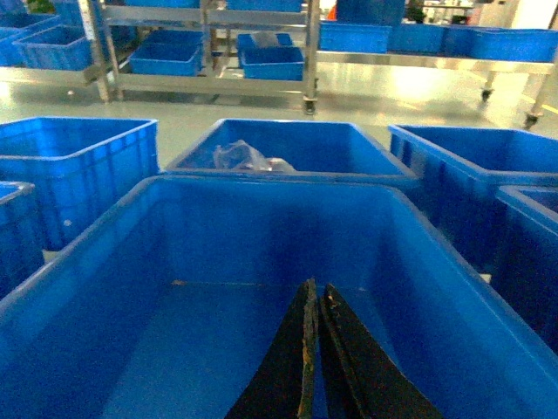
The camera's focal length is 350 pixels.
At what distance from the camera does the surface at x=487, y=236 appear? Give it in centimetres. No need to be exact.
The surface at x=487, y=236 sits about 50 centimetres away.
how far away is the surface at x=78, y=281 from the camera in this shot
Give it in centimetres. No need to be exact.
The surface at x=78, y=281 sits about 28 centimetres away.
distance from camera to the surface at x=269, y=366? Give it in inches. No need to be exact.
Maybe 3 inches.
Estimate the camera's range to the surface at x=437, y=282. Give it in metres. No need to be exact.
0.31 metres, roughly.
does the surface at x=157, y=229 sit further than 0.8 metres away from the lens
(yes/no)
No.
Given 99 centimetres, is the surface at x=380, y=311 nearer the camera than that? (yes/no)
Yes.
